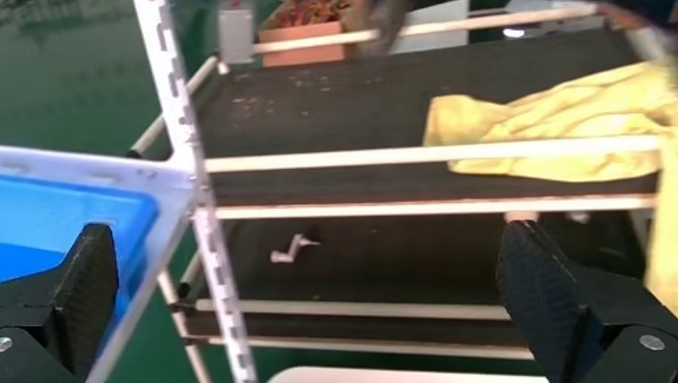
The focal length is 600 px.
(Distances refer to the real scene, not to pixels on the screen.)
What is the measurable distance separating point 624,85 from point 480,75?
43.6 cm

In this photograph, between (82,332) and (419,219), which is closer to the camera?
(82,332)

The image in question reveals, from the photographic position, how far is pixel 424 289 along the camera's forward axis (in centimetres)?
148.1

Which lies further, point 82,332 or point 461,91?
point 461,91

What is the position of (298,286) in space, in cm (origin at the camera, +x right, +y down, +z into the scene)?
(-10.8, 24.6, 153.9)

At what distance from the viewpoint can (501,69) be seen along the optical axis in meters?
1.538

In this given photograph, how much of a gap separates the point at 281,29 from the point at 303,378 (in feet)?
4.225

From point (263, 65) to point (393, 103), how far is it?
1.863 ft

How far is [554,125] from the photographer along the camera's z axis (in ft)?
3.779

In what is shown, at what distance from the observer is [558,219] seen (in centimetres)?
165.7

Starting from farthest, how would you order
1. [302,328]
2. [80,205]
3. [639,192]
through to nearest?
[302,328], [639,192], [80,205]

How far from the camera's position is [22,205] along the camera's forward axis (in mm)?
535

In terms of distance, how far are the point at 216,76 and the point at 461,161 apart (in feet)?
3.015

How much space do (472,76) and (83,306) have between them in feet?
4.890

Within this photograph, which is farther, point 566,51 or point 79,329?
point 566,51

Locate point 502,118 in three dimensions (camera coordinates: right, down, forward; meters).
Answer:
(0.327, -0.147, 1.267)

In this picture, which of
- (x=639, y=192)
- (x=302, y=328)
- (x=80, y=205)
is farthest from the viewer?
(x=302, y=328)

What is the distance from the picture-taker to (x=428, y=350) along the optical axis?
1.355m

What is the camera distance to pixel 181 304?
4.878ft

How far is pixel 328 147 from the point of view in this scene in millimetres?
1316

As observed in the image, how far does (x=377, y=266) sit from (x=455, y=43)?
75.6 cm

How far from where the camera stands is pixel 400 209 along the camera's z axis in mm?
1186

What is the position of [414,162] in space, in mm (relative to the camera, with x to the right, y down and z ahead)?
(146, -57, 1229)
